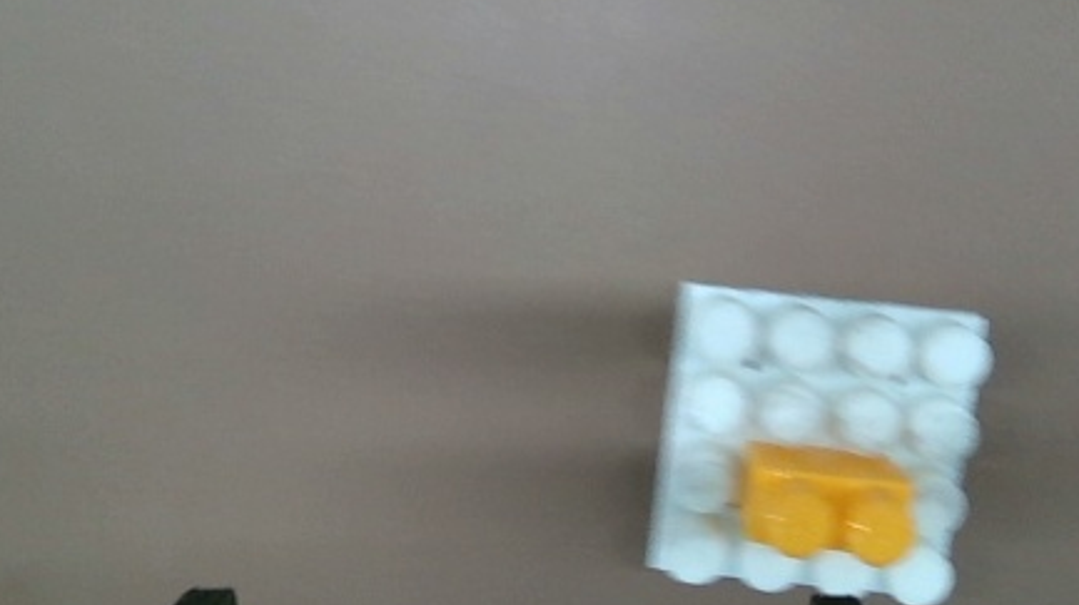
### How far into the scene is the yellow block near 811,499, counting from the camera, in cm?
Around 37.0 centimetres.

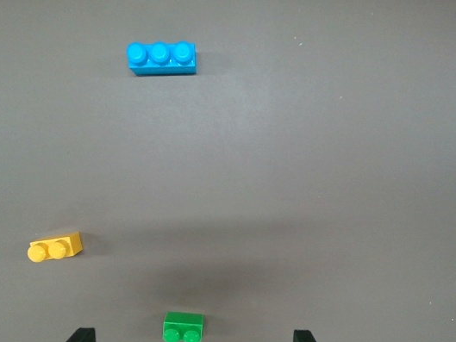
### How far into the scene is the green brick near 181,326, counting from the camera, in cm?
Around 53.3 centimetres.

